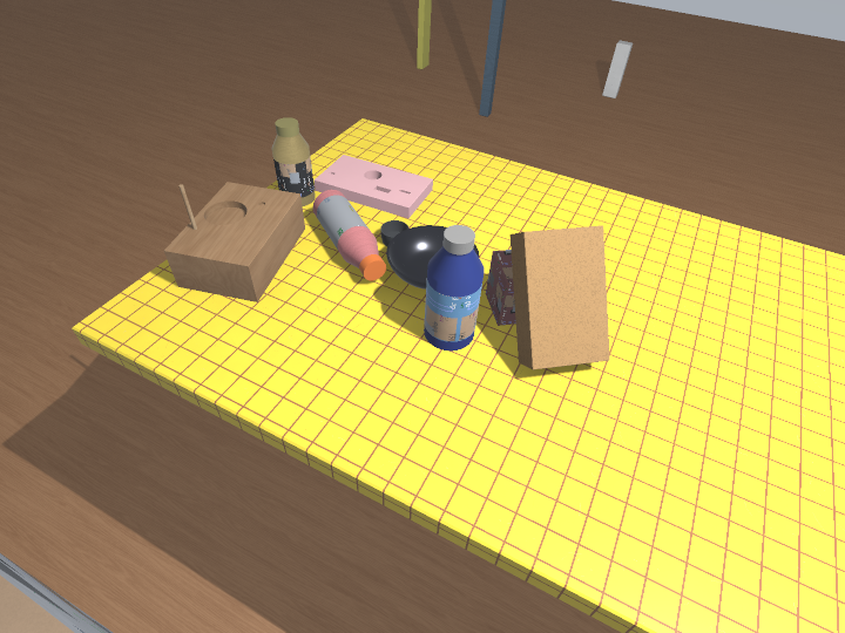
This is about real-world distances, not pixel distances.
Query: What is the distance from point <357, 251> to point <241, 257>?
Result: 133 millimetres
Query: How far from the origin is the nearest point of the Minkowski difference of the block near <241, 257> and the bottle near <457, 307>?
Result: 199 millimetres
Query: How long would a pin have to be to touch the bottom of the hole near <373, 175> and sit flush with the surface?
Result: 14 millimetres
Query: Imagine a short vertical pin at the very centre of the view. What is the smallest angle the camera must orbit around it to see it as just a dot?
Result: 44°
